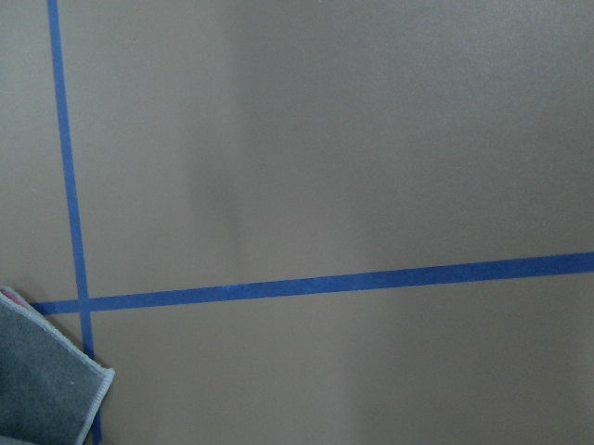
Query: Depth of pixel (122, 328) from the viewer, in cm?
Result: Around 31.3 cm.
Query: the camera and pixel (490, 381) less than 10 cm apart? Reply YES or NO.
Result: NO.
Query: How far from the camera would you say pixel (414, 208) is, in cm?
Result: Around 24.6 cm.
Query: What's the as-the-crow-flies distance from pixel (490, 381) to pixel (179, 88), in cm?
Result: Around 26.8 cm.
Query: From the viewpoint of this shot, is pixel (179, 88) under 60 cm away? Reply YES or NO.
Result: YES.
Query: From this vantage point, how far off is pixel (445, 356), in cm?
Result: Around 24.0 cm.
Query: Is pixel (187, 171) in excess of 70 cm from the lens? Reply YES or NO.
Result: NO.
